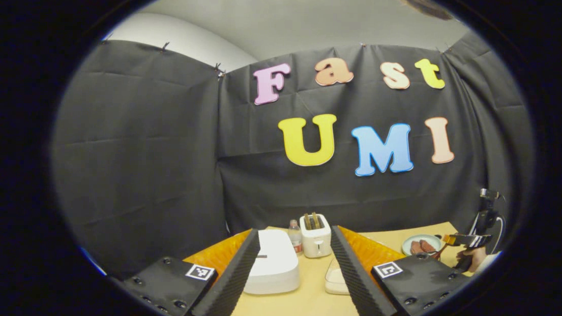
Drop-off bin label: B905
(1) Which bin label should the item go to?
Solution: It should go to the bin labeled B905.
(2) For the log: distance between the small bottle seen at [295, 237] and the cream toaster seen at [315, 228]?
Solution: roughly 10.0 cm
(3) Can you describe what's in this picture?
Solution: A fisheye gripper view of a light tabletop with a toaster, other white items and a plate, in front of black curtains with colorful letters.
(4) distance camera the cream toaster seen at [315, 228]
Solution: roughly 67.4 cm
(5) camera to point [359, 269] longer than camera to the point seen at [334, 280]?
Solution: no
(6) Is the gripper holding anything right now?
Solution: No, it looks empty
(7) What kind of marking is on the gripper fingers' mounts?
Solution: Each mount has a square black-and-white fiducial-style marker on it.
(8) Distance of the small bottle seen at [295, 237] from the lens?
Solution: roughly 65.5 cm
